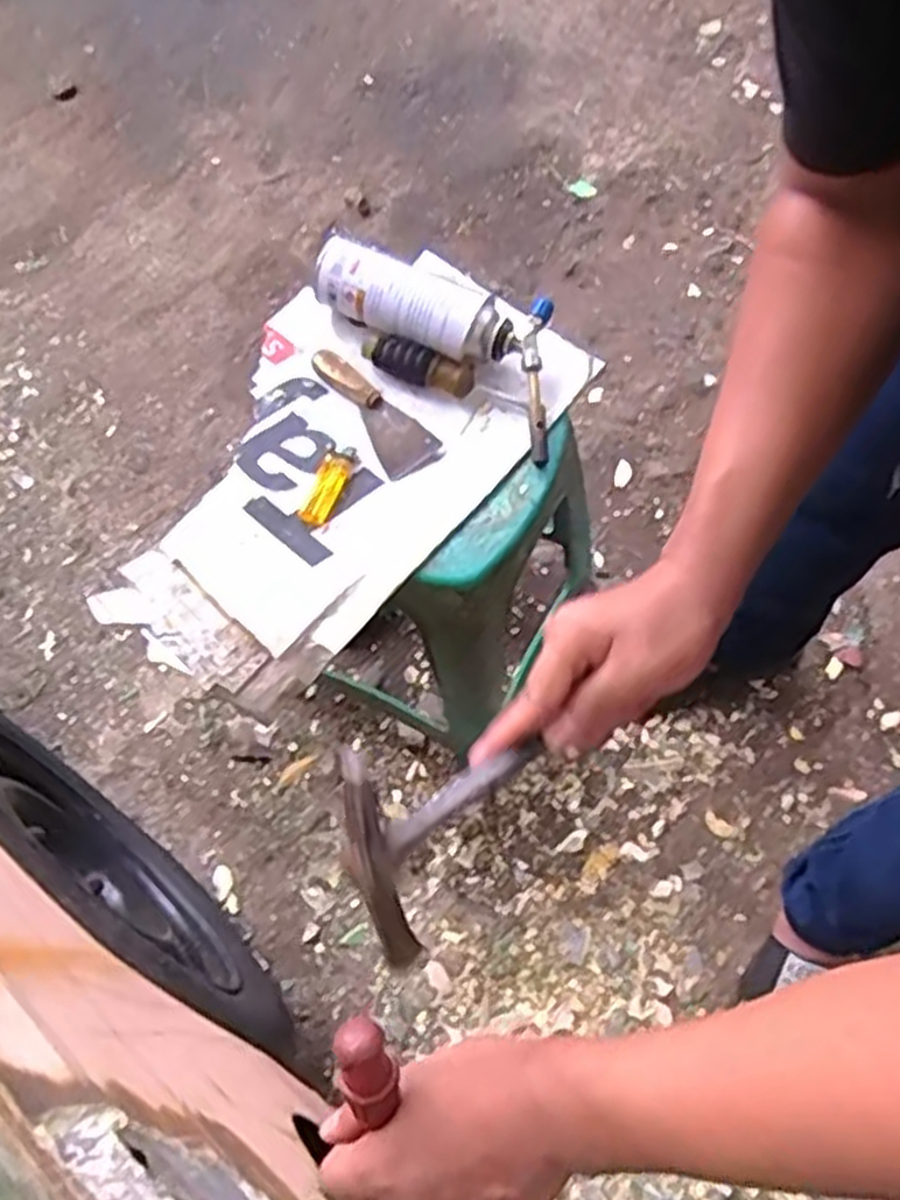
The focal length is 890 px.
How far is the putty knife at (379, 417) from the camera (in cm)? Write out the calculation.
Edges: (325, 349), (411, 473)
Physical size across the line of sight ≈ 14.0 cm
Size in pixels = √((411 - 325)² + (473 - 349)²) = 151 px
Distance = focal length × physical size / size in pixels = 890 × 14.0 / 151 = 82.5 cm
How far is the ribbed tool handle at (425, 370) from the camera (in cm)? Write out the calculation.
Edges: (362, 344), (473, 387)
Physical size across the line of sight ≈ 11.1 cm
Size in pixels = √((473 - 362)² + (387 - 344)²) = 119 px
Distance = focal length × physical size / size in pixels = 890 × 11.1 / 119 = 83.0 cm
